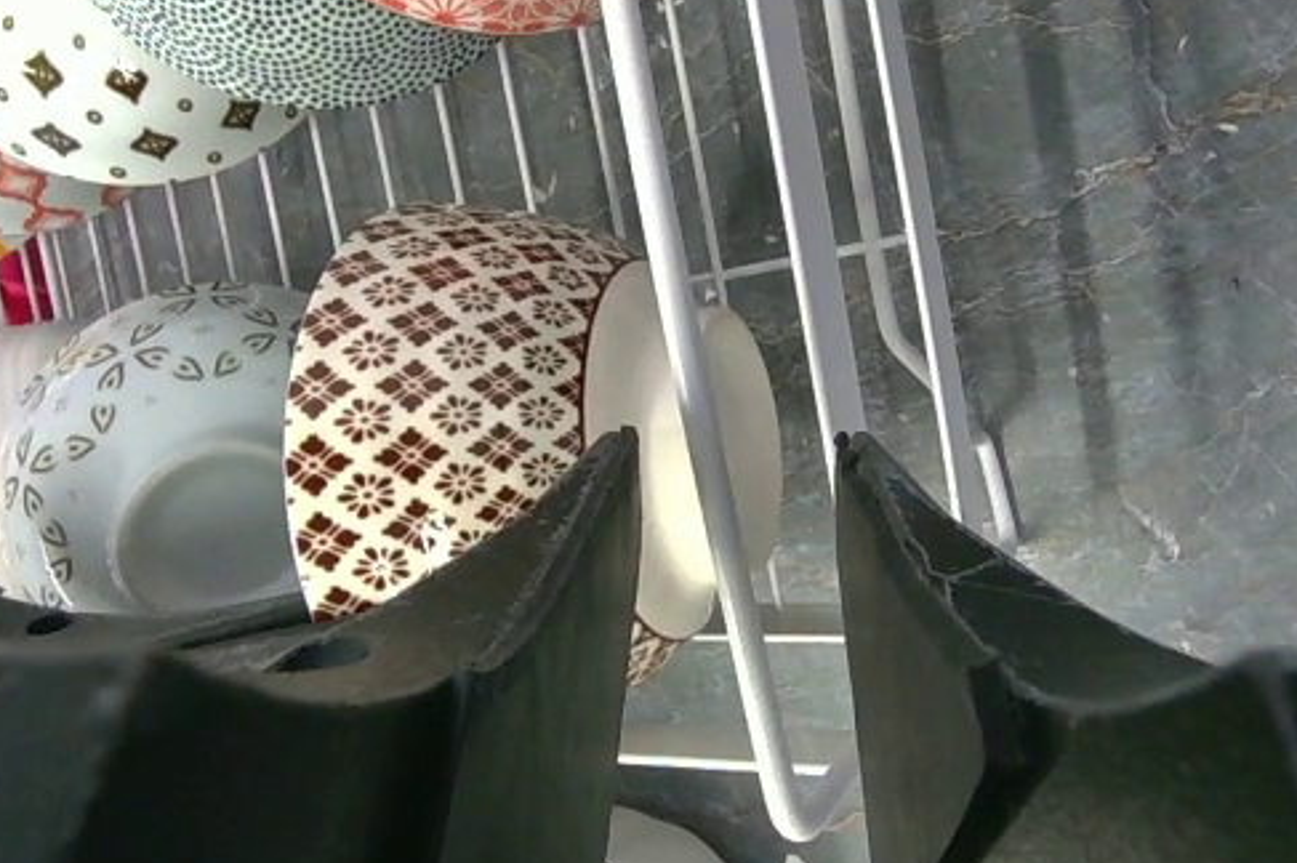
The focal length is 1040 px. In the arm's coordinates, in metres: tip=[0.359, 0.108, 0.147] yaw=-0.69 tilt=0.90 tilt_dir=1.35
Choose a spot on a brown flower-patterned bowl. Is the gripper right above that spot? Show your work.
Brown flower-patterned bowl: pixel (472, 344)
Going straight down, the gripper lands at: (735, 466)
Error right in the picture ≈ -0.050 m
Error up in the picture ≈ 0.015 m
Picture right, in the arm's axes = (cos(yaw), sin(yaw)) = (cos(-0.69), sin(-0.69)) = (0.771, -0.637)
Picture up, in the arm's axes = (-sin(yaw), cos(yaw)) = (0.637, 0.771)
Move = error right · picture right + error up · picture up = -0.050 · (0.771, -0.637) + 0.015 · (0.637, 0.771) = (-0.029, 0.043) m
New position = tip + move = (0.359, 0.108) + (-0.029, 0.043) = (0.330, 0.151) m
Distance to move = √((-0.029)² + 0.043²) = 0.052 m
Lined up (within 0.02 m)? 0.052 ≥ 0.02, so no
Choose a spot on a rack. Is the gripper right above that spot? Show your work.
Rack: pixel (118, 241)
Going straight down, the gripper lands at: (735, 466)
Error right in the picture ≈ -0.385 m
Error up in the picture ≈ 0.030 m
Picture right, in the arm's axes = (cos(yaw), sin(yaw)) = (cos(-0.69), sin(-0.69)) = (0.771, -0.637)
Picture up, in the arm's axes = (-sin(yaw), cos(yaw)) = (0.637, 0.771)
Move = error right · picture right + error up · picture up = -0.385 · (0.771, -0.637) + 0.030 · (0.637, 0.771) = (-0.278, 0.268) m
New position = tip + move = (0.359, 0.108) + (-0.278, 0.268) = (0.081, 0.376) m
Distance to move = √((-0.278)² + 0.268²) = 0.386 m
Lined up (within 0.02 m)? 0.386 ≥ 0.02, so no
